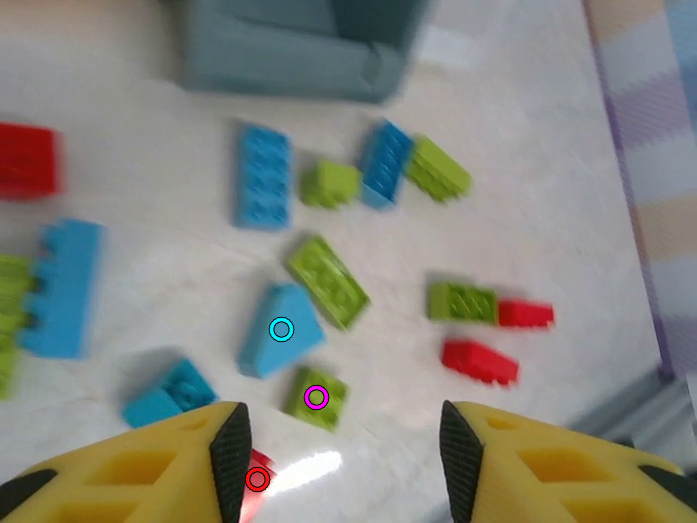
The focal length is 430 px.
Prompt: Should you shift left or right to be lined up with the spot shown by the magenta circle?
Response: left

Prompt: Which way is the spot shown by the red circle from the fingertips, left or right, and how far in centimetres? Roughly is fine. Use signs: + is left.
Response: 5

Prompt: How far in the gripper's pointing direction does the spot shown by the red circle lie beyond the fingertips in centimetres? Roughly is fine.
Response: 9

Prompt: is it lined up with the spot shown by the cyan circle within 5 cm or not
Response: No

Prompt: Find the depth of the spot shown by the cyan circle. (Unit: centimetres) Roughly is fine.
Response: 25

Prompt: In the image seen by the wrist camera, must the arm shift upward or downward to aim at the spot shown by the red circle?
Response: down

